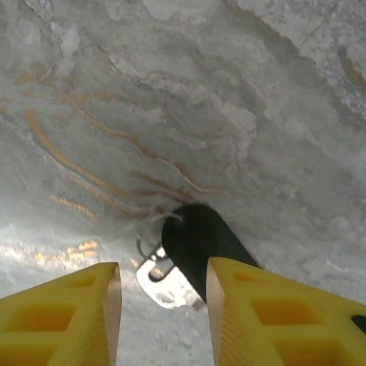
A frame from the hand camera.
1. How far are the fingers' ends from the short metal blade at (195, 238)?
1.3 in.
